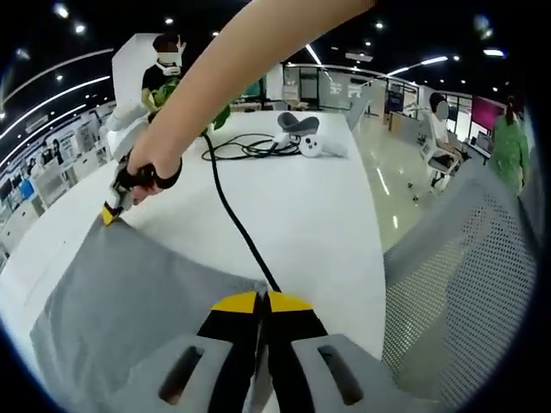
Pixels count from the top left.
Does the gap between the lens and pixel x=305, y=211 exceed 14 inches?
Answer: nope
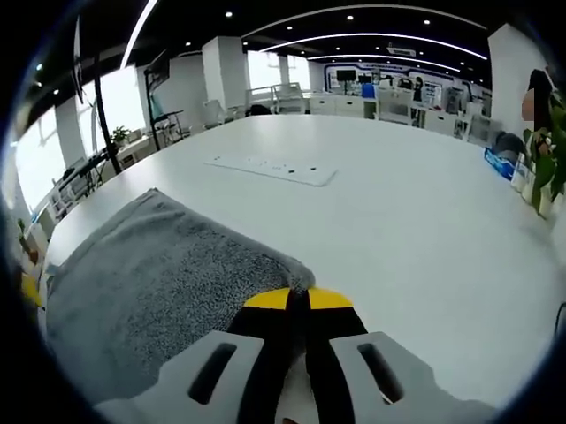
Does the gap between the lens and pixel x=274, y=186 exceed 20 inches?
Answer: nope
